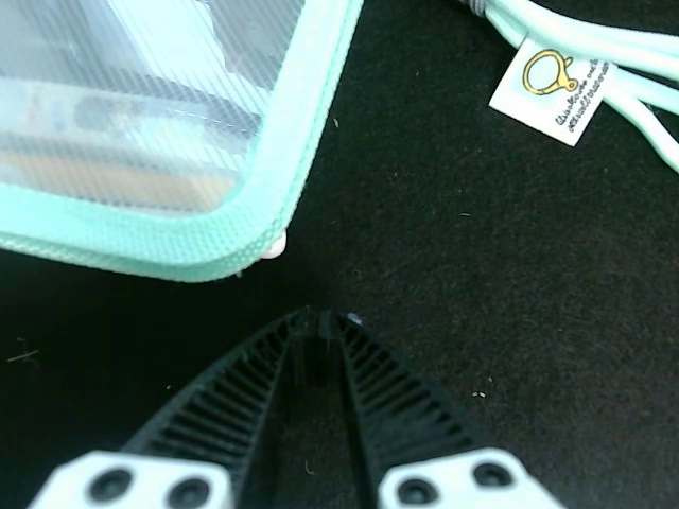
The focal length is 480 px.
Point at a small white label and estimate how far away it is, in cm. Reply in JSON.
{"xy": [550, 89], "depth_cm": 15.6}
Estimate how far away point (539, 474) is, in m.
0.141
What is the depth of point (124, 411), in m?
0.145
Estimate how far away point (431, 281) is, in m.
0.150
